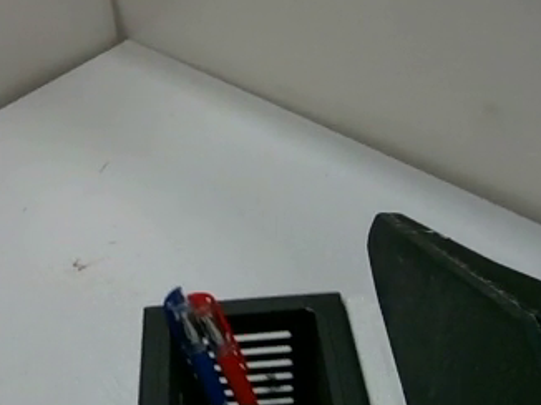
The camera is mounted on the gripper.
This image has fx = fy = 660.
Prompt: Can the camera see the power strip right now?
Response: no

Prompt: Need depth of pixel <277, 97> from the camera. Report lengths in mm. No need to be exact.
Response: 714

Prompt: How far does the blue pen lie from the point of view of this shot? Report lengths in mm. No need to be exact. Answer "missing" if you can't see it.
Response: 343

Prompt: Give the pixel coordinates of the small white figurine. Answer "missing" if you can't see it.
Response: missing

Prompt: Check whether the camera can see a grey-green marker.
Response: no

